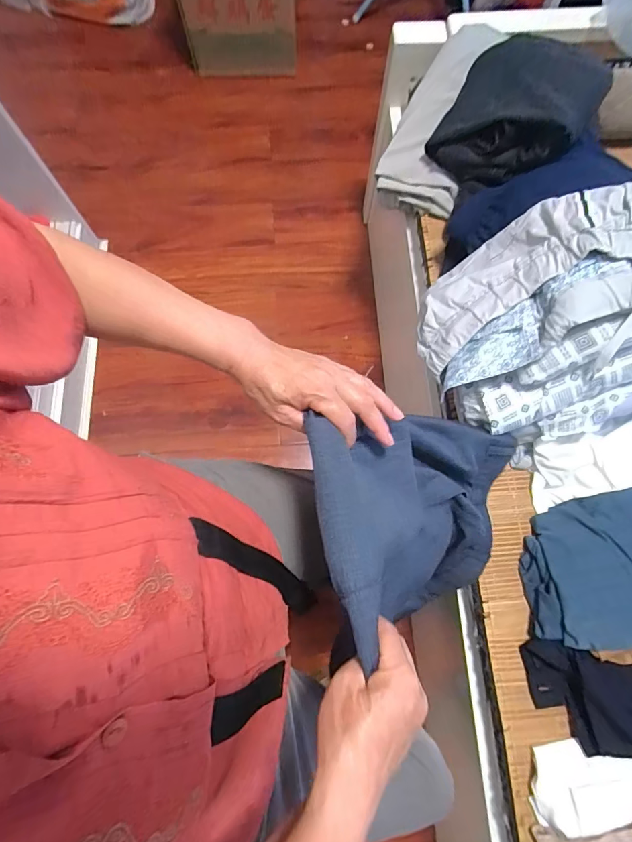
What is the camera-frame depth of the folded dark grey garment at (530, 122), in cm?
66.6
